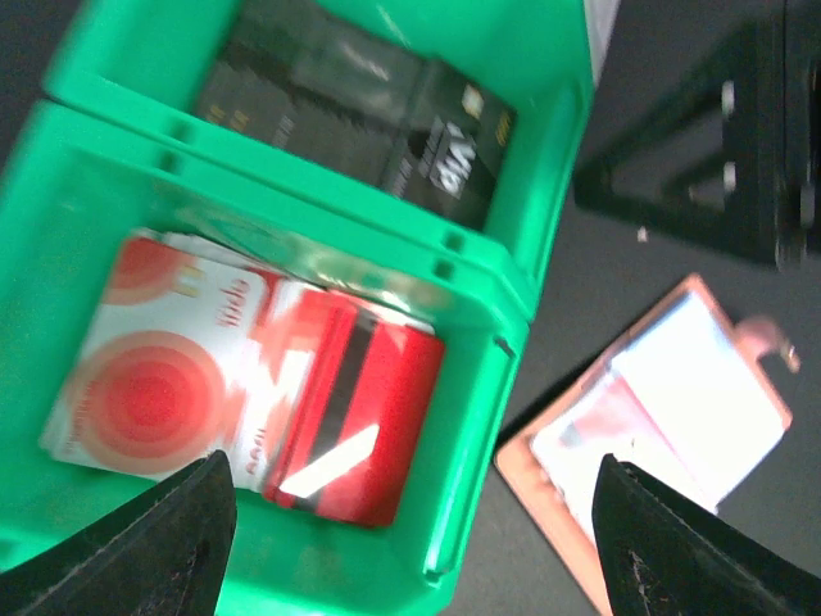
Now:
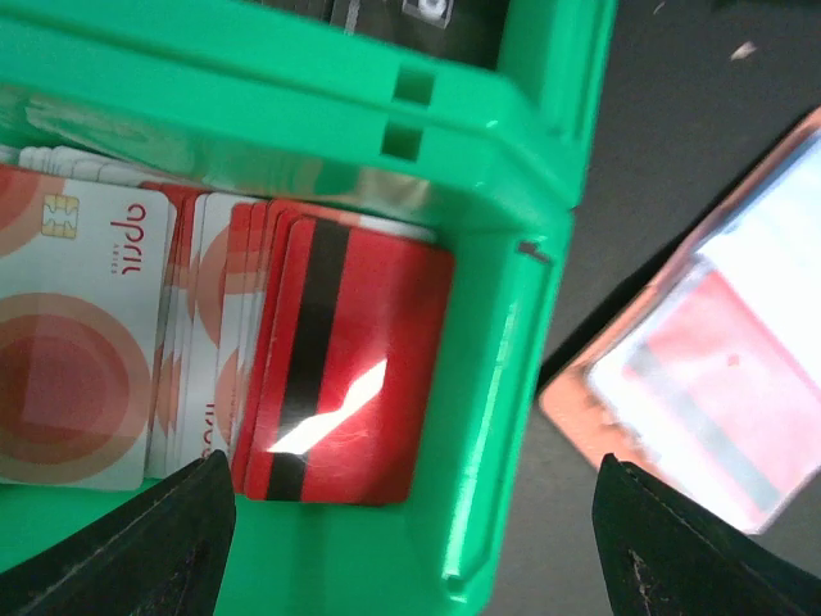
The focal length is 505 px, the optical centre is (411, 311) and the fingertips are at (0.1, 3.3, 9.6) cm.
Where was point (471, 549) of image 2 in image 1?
[444, 553]
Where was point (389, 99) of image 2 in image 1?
[439, 245]
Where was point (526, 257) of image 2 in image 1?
[498, 349]
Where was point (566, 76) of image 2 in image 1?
[532, 242]
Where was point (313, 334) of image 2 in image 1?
[344, 387]
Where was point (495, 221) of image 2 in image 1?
[480, 322]
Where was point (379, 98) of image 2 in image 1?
[432, 243]
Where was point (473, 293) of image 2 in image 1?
[459, 370]
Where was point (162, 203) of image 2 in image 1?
[259, 282]
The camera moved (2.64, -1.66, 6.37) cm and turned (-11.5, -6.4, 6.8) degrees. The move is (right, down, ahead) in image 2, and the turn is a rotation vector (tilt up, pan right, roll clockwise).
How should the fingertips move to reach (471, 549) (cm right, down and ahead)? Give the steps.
Same point in image 1: (444, 553)
Lens distortion: small
Without the rotation = (444, 553) rotated by (11.5, 6.4, -6.8) degrees = (518, 432)
Shift in y = 432 − 549 = -117 px
Pixels from centre = 432 − 311 = 121 px
Depth = (focal length × move down − pixels from centre × move ahead) / shift = (505 × (-1.66) − 121 × 6.37) / (-117) = (-838.3 − 770.77) / (-117) = -1609.07 / (-117) = 13.8 cm
Right of the camera = (x − centre x) × depth / focal length = (471 − 411) × 13.8 / 505 = 1.6 cm
Down from the camera = (y − centre y) × depth / focal length = (549 − 311) × 13.8 / 505 = 6.5 cm
Offset = (right, down, depth) − fingertips = (1.6, 6.5, 13.8) − (0.1, 3.3, 9.6) = (1.5, 3.2, 4.2) cm
Between the fingers? no
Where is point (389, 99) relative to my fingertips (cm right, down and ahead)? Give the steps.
Same point in image 1: (439, 245)
Lens distortion: small
Without the rotation = (439, 245) rotated by (11.5, 6.4, -6.8) degrees = (484, 130)
Shift in x = 484 − 389 = 95 px
Pixels from centre = 484 − 411 = 73 px
Depth = (focal length × move right − pixels from centre × move ahead) / shift = (505 × 2.64 − 73 × 6.37) / 95 = (1333.2 − 465.01) / 95 = 868.19 / 95 = 9.1 cm
Right of the camera = (x − centre x) × depth / focal length = (389 − 411) × 9.1 / 505 = -0.4 cm
Down from the camera = (y − centre y) × depth / focal length = (99 − 311) × 9.1 / 505 = -3.8 cm
Offset = (right, down, depth) − fingertips = (-0.4, -3.8, 9.1) − (0.1, 3.3, 9.6) = (-0.5, -7.1, -0.5) cm
Between the fingers? no
